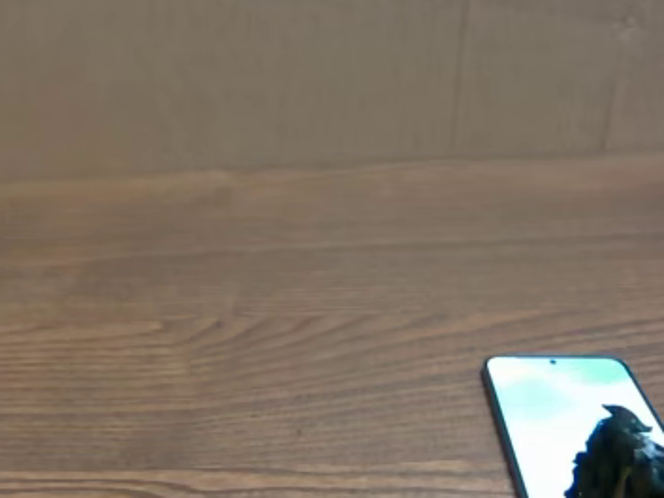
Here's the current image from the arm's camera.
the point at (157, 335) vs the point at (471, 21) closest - the point at (157, 335)
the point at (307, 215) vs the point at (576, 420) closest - the point at (576, 420)
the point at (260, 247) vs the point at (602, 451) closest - the point at (602, 451)
